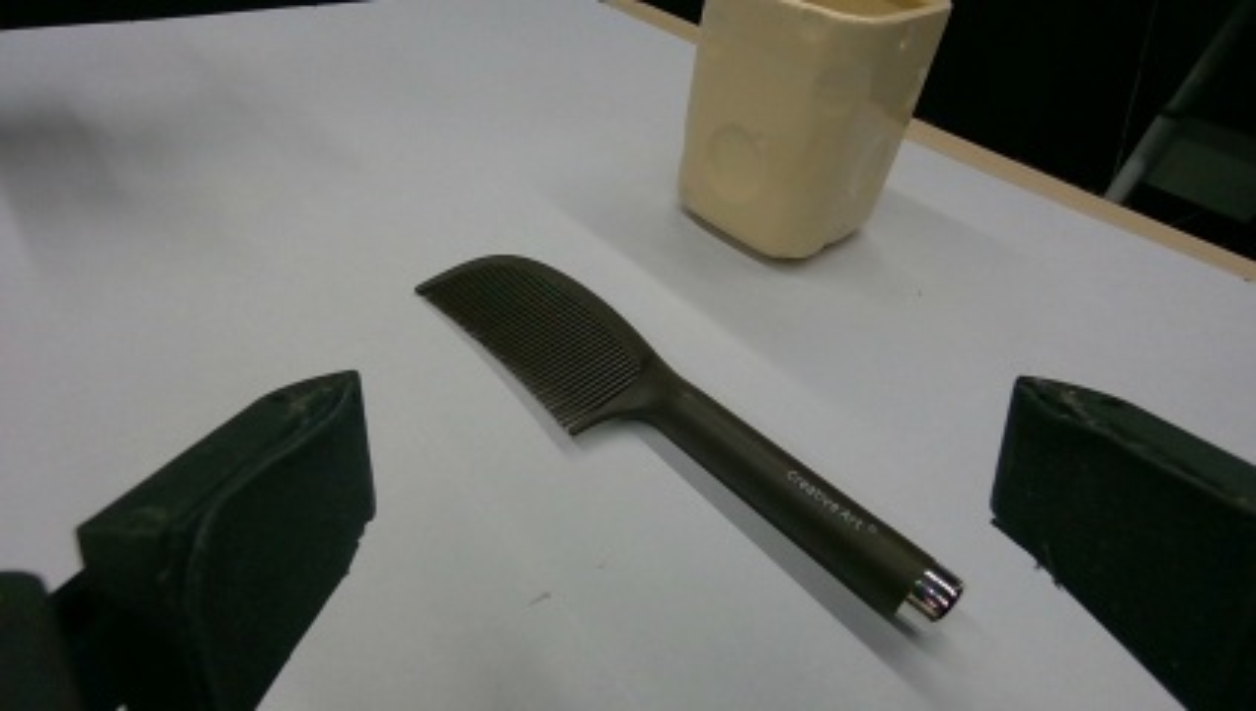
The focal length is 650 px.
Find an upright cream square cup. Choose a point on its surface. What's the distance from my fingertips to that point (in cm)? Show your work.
Where the fingertips would meet: pixel (677, 392), depth: about 11.2 cm
Upright cream square cup: pixel (810, 119), depth: about 25.1 cm
Forward = object depth - fingertip depth = 25.1 - 11.2 = 13.9 cm
Right of the fingertips: about 6.3 cm
Down from the fingertips: about -9.8 cm
Distance = sqrt(forward^2 + right^2 + down^2) = sqrt(13.9^2 + 6.3^2 + (-9.8)^2) = 18.1 cm
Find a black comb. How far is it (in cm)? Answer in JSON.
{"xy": [670, 413], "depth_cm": 21.3}
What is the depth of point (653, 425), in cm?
22.0
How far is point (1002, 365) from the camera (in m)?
0.263
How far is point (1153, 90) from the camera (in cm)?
139.3
